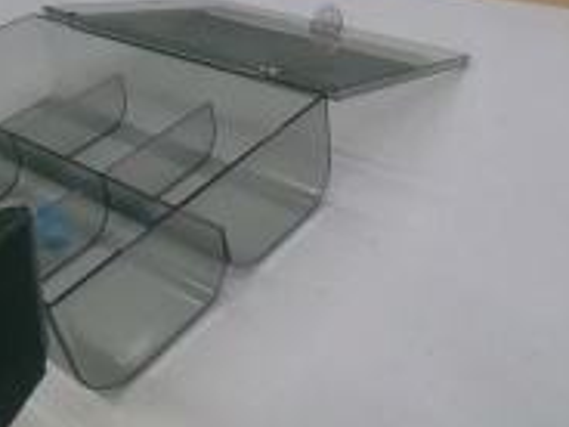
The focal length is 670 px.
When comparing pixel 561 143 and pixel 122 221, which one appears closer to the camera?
pixel 122 221

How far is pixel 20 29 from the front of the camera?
330 millimetres

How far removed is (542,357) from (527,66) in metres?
0.191

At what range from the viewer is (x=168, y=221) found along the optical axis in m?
0.194

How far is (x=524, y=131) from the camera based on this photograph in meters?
0.295

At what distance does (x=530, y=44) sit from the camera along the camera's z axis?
1.181ft

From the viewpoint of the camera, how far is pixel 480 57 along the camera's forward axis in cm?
35.5

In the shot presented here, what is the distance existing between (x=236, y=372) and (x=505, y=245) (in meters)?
0.105

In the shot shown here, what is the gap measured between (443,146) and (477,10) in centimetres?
15.2

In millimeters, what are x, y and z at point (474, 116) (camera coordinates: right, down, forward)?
(89, -46, 310)

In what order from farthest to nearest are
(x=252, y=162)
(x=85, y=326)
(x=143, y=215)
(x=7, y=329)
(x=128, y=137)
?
(x=128, y=137)
(x=143, y=215)
(x=252, y=162)
(x=85, y=326)
(x=7, y=329)

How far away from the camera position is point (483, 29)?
379 millimetres

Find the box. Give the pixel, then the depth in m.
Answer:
(60, 174), 0.275 m

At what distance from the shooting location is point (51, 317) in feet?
0.565

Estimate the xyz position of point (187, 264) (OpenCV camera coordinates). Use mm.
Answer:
(-30, 15, 209)

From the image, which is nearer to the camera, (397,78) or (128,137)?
(397,78)

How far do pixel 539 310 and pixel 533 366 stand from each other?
0.023 meters

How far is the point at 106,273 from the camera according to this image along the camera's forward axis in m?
0.181
